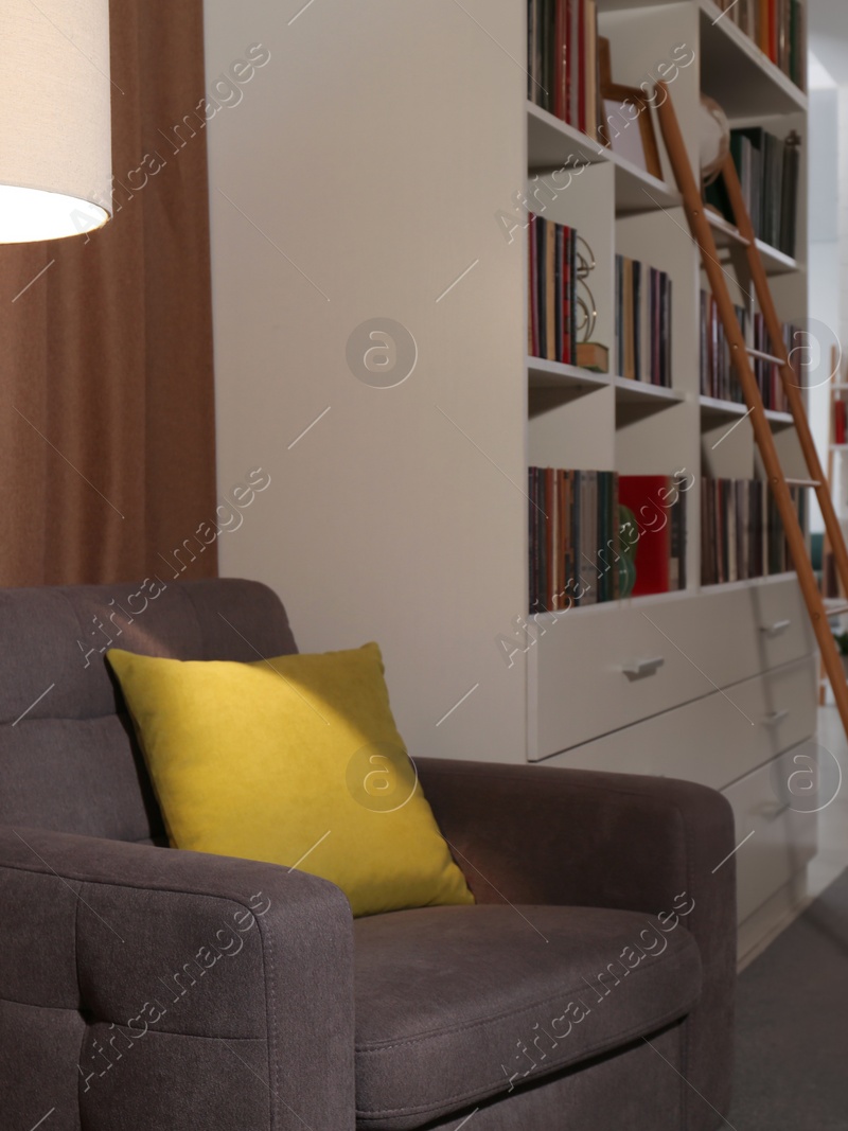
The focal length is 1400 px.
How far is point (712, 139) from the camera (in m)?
3.01
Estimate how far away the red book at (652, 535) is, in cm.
273.8
